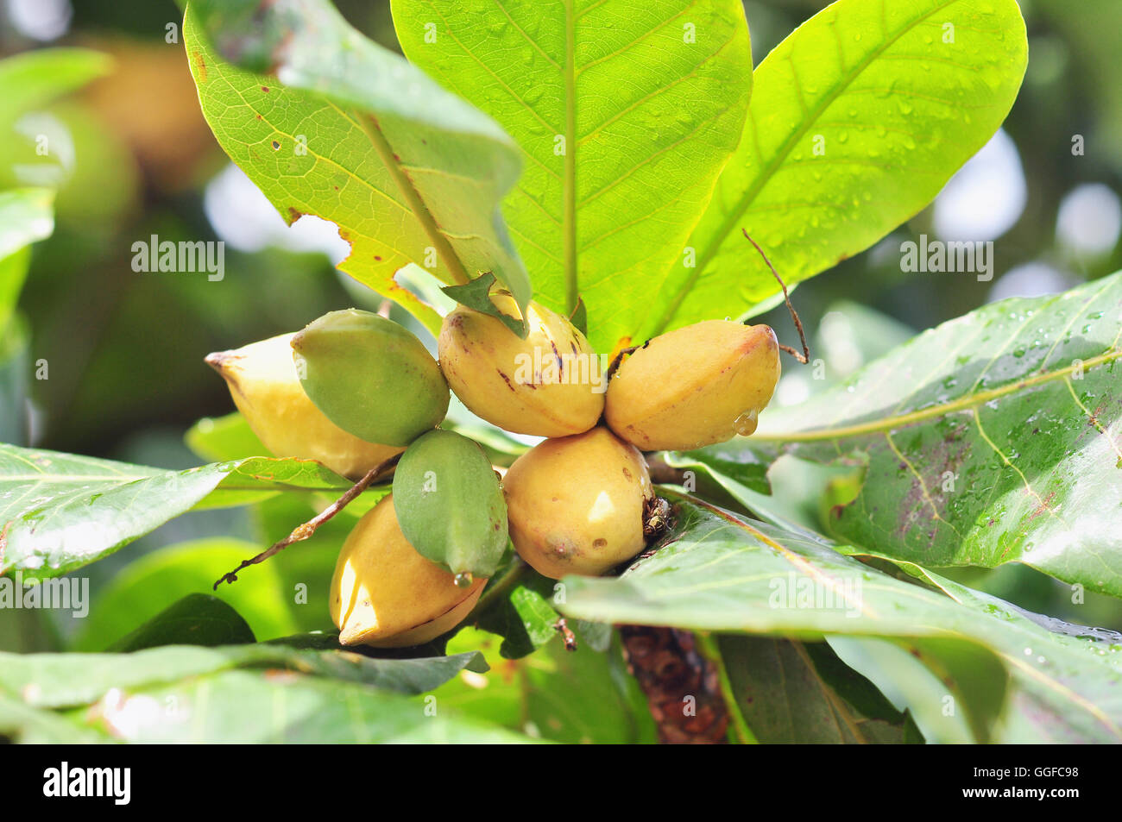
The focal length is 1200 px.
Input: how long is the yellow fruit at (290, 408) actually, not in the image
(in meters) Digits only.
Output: 0.064
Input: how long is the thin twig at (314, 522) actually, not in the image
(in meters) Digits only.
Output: 0.074
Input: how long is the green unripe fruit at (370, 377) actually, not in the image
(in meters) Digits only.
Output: 0.051
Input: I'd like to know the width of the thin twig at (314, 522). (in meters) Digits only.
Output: 0.004
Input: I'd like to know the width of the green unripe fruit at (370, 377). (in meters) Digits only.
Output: 0.036
